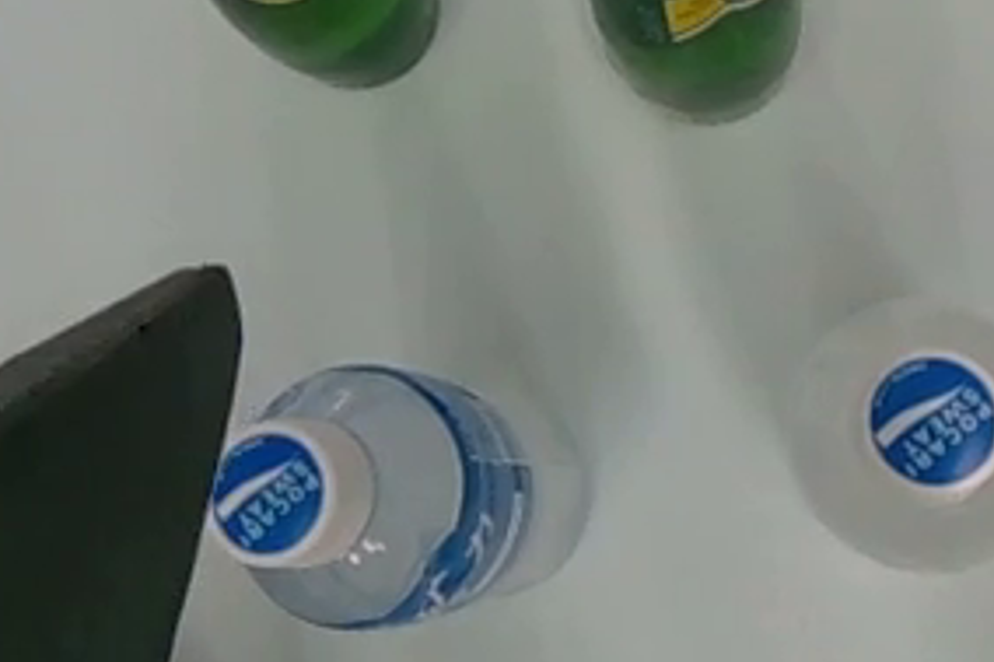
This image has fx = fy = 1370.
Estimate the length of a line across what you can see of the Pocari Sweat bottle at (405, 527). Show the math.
Physical size ≈ 6.2 cm
Edge pixels: (356, 365), (433, 616)
Size in the image = √((433 - 356)² + (616 - 365)²) = 263 px
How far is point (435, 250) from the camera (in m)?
0.502
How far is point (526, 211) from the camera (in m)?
0.500
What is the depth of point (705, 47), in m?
0.410
